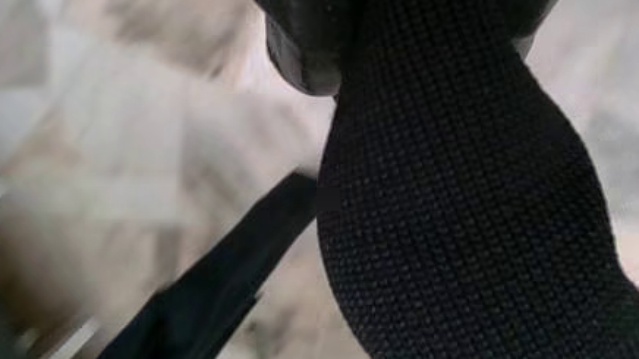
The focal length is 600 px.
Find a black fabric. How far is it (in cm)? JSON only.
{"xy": [478, 285], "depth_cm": 5.5}
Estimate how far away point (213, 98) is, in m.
0.992
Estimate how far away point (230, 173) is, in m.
1.077
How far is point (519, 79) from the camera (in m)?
0.060
